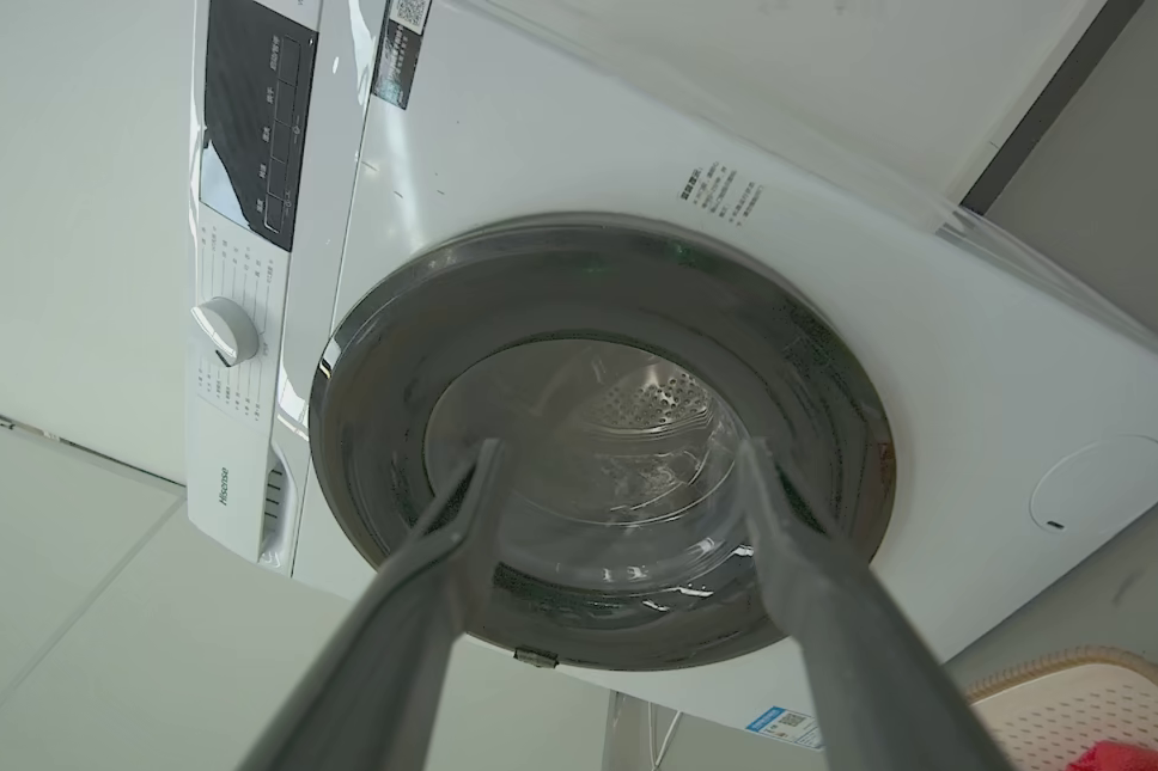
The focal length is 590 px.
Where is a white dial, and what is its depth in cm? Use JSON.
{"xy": [223, 320], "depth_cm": 46.9}
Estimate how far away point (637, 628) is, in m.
0.62
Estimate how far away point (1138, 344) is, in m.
0.42
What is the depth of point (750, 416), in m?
0.46
